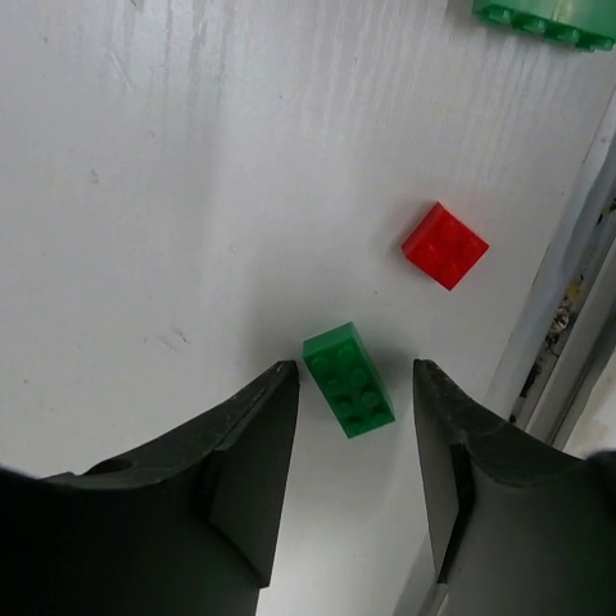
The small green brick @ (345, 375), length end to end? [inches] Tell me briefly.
The real-world length of the small green brick @ (345, 375) comes to approximately 1.3 inches.

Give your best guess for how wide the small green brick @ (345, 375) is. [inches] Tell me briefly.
The width of the small green brick @ (345, 375) is 0.6 inches.

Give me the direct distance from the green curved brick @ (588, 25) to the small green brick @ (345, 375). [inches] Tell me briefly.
From the green curved brick @ (588, 25) to the small green brick @ (345, 375) it is 4.0 inches.

